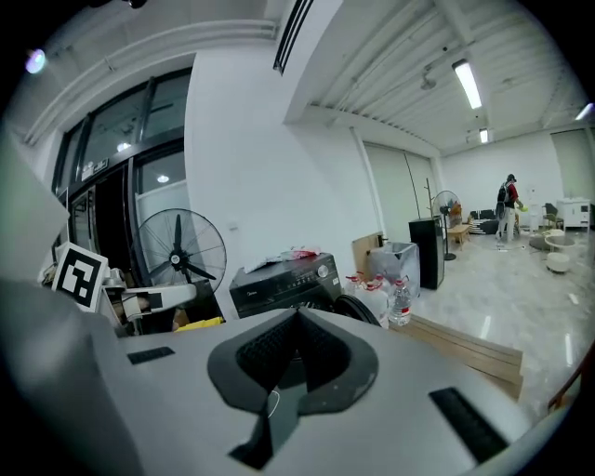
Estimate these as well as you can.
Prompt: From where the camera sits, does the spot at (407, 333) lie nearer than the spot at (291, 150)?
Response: Yes

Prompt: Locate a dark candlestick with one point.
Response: The camera can't see the dark candlestick from here.

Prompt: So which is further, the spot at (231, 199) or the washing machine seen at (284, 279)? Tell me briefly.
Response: The spot at (231, 199), I'd say.

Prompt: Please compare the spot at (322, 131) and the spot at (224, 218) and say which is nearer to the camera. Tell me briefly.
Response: The spot at (224, 218) is the nearer one.

